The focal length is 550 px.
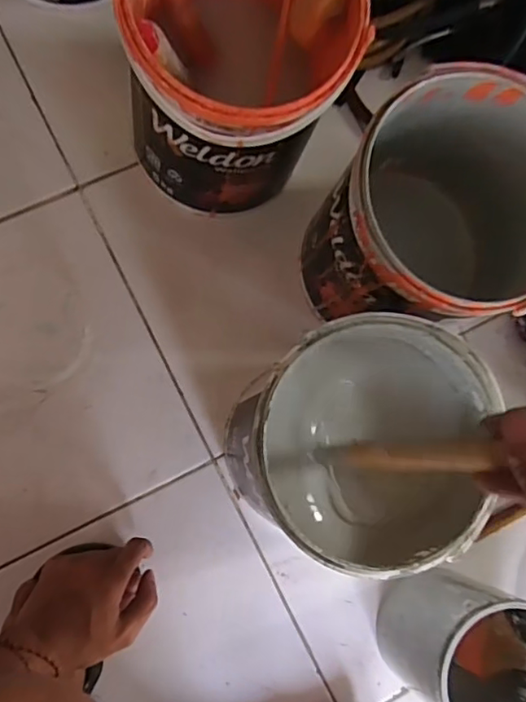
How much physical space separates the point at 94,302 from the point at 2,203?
0.133m

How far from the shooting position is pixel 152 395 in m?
0.540

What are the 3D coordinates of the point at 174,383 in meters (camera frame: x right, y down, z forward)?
(-0.088, 0.034, 0.543)

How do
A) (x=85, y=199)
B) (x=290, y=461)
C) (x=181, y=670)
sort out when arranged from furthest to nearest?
(x=85, y=199)
(x=181, y=670)
(x=290, y=461)

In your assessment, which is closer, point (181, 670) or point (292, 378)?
point (292, 378)

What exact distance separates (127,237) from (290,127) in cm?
21.4

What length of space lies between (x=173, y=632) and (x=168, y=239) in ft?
1.278

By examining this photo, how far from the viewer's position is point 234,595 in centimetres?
51.8

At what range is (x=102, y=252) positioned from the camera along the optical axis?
552 mm

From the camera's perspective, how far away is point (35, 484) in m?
0.510

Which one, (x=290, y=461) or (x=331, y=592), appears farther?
(x=331, y=592)

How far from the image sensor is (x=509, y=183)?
0.515 m

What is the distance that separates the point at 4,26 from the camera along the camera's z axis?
1.865 ft

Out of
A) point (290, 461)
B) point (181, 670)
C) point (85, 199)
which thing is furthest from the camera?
point (85, 199)

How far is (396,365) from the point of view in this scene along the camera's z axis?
421 millimetres

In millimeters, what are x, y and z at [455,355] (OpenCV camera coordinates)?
(136, 5, 408)

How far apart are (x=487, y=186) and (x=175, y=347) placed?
0.323 metres

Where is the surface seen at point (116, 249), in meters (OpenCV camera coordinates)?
(-0.146, -0.099, 0.559)

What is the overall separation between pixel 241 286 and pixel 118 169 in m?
0.170

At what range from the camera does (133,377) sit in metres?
0.539

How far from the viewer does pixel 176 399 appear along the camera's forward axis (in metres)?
0.542

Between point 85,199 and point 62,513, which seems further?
point 85,199

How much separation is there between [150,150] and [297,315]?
0.675ft
